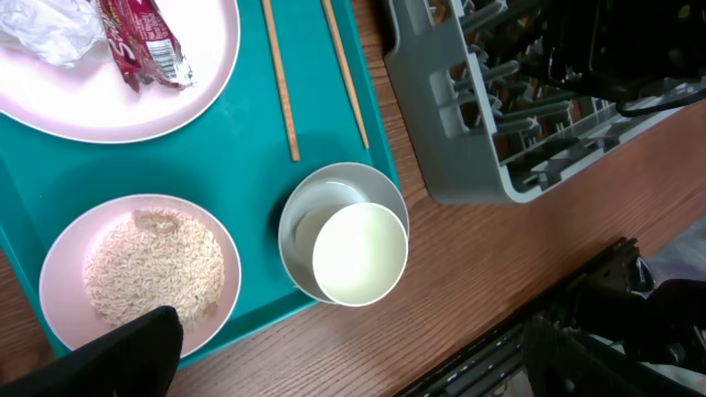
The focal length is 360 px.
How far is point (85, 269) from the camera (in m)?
0.253
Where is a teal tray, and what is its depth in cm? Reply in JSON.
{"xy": [218, 164], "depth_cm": 30.1}
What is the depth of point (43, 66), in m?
0.247
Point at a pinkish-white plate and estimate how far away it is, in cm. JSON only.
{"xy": [77, 103], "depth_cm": 25.6}
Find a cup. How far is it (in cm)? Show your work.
Location: (351, 244)
Opposite edges: (312, 274), (401, 222)
Size in pixels = √((401 − 312)² + (274 − 222)²) = 103 px
Physical size ≈ 7.9 cm
Depth = focal length × physical size / size in pixels = 360 × 7.9 / 103 = 27.6 cm
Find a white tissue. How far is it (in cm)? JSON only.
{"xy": [52, 28], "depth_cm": 22.1}
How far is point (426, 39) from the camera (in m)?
0.306
